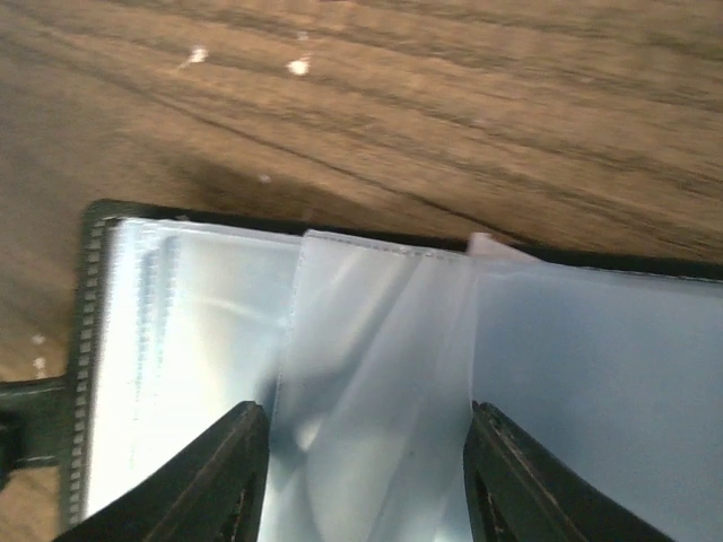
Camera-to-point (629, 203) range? About 9.1 cm
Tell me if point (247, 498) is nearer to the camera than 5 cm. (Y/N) N
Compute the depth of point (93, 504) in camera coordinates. About 10.0 cm
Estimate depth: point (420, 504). About 9.8 cm
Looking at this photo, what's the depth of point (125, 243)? About 9.9 cm
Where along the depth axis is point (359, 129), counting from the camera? About 11.0 cm
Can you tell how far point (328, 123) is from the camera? About 11.2 cm
